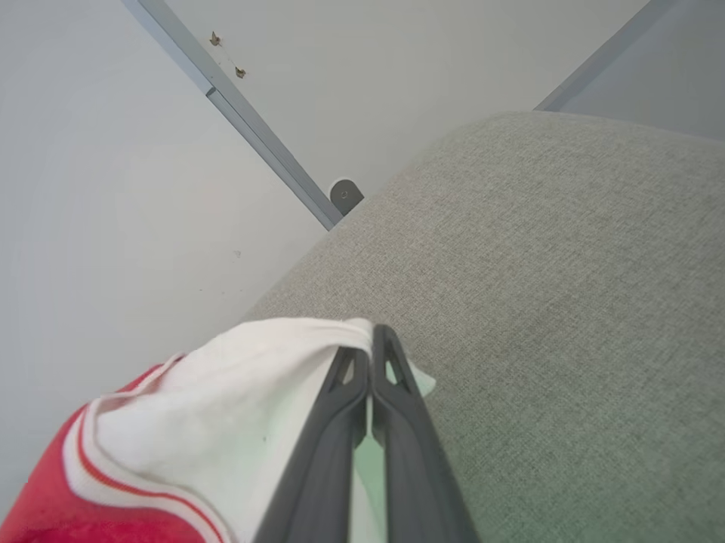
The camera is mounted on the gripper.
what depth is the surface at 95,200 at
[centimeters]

36.3 cm.

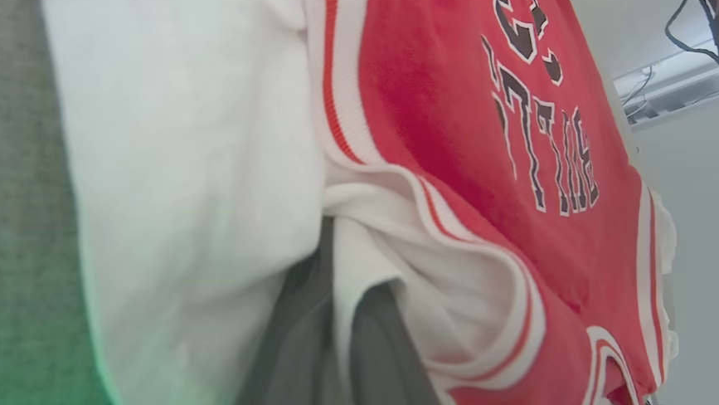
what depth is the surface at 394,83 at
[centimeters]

10.2 cm.

